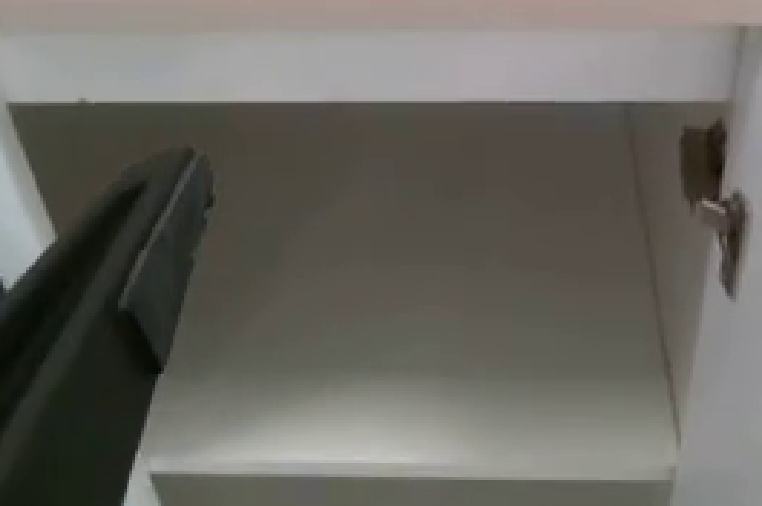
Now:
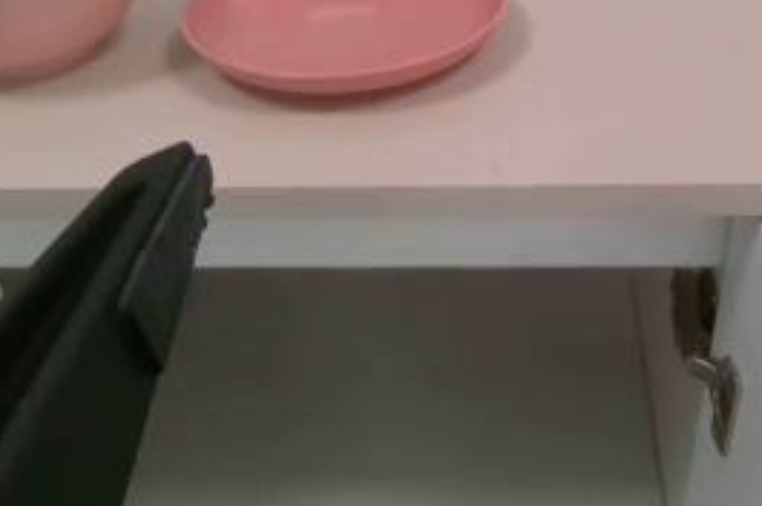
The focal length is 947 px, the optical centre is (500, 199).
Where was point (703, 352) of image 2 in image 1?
[711, 196]
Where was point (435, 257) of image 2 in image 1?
[447, 85]
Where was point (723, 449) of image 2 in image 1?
[732, 292]
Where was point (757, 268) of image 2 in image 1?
out of view
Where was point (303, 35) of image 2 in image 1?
out of view
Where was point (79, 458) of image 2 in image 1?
on the gripper
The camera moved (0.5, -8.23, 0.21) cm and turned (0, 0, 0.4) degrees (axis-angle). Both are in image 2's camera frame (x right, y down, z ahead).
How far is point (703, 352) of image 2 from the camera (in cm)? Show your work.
In image 1: (711, 196)
Lens distortion: small
With the camera's turn undone = (711, 196) rotated by (0, 0, -0.4) degrees = (711, 195)
Parallax in y = 195 - 352 = -157 px
Pixels from centre = 195 - 199 = -4 px
Depth = (focal length × move down - pixels from centre × move ahead) / parallax = (947 × (-8.23) - (-4) × 0.21) / (-157) = (-7793.81 - (-0.84)) / (-157) = -7792.97 / (-157) = 49.6 cm
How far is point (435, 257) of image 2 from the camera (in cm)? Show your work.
In image 1: (447, 85)
Lens distortion: small
With the camera's turn undone = (447, 85) rotated by (0, 0, -0.4) degrees = (446, 85)
Parallax in y = 85 - 257 = -172 px
Pixels from centre = 85 - 199 = -114 px
Depth = (focal length × move down - pixels from centre × move ahead) / parallax = (947 × (-8.23) - (-114) × 0.21) / (-172) = (-7793.81 - (-23.94)) / (-172) = -7769.87 / (-172) = 45.2 cm
